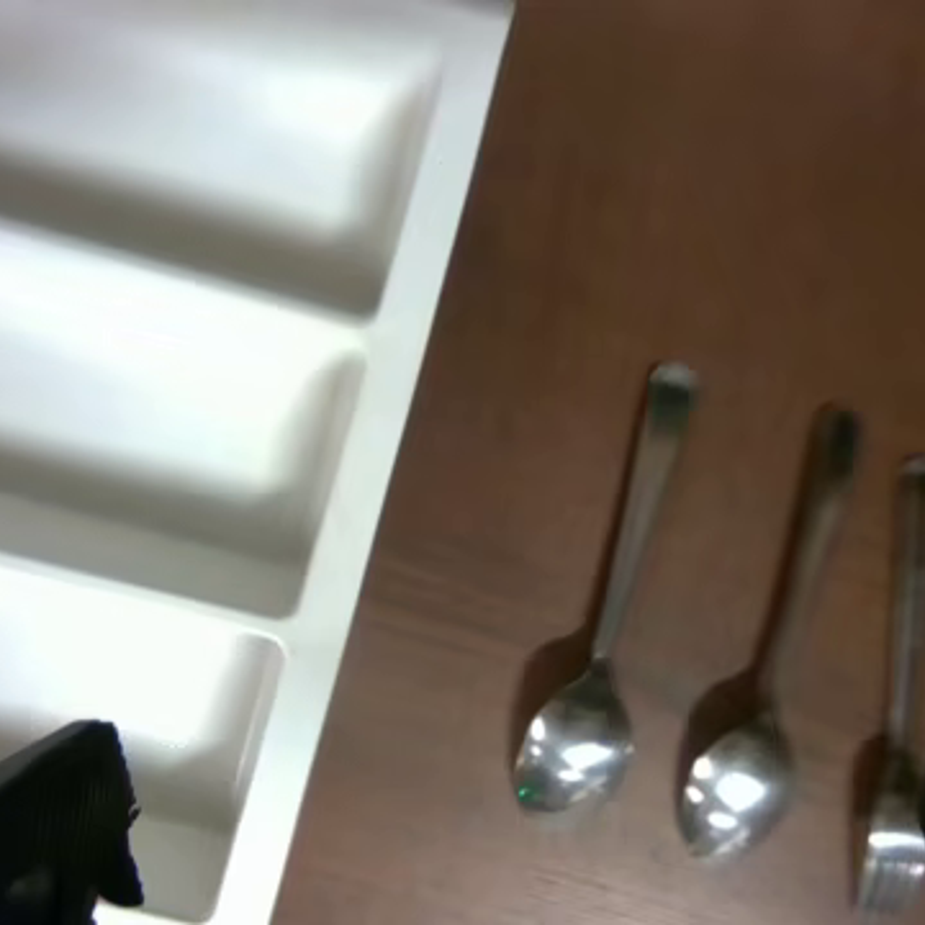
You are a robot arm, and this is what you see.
shift to point the gripper at the metal fork located at (898,851) (cm) ... right: 15 and down: 21
the spoon located at (579,741) left/right from fingers (cm) ... right: 2
tool tip to the metal fork located at (898,851) along axis (cm) ... 17
the spoon located at (579,741) offset from the fingertips along pointing direction (cm) ... 18
